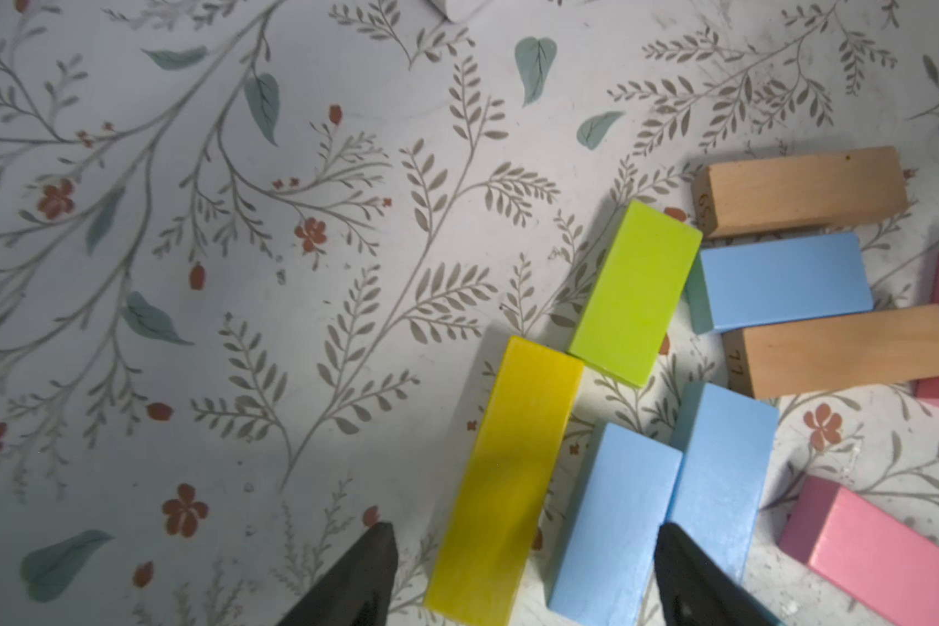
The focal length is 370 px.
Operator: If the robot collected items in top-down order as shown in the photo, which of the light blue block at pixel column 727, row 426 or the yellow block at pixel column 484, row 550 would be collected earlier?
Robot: The light blue block
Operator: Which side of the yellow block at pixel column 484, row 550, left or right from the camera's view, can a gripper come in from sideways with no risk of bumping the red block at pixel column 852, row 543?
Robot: Left
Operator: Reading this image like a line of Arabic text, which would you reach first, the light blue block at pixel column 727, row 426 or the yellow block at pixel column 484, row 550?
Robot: The light blue block
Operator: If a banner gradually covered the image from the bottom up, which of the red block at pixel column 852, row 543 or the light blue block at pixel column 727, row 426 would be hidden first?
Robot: The red block
